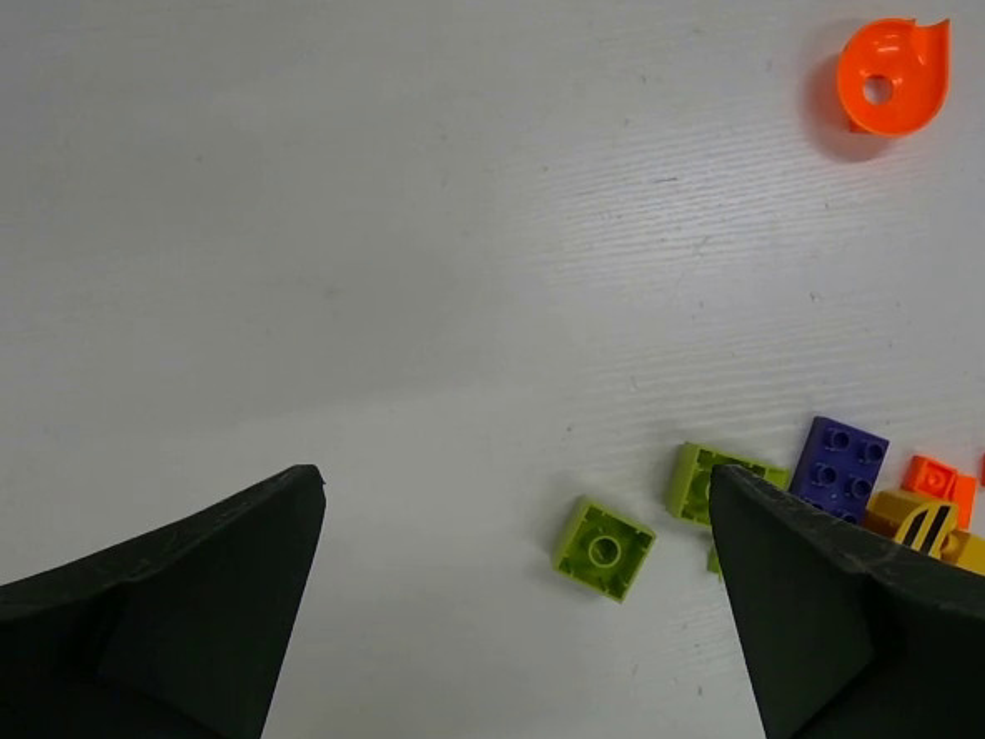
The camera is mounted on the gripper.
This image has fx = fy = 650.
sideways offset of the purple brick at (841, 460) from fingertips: 13.7 centimeters to the right
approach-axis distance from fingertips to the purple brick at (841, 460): 7.6 centimeters
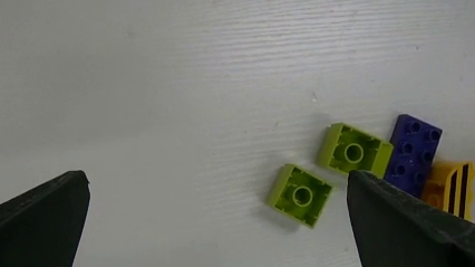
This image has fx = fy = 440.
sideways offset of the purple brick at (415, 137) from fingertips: 13.6 centimeters to the right
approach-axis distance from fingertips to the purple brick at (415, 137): 10.9 centimeters
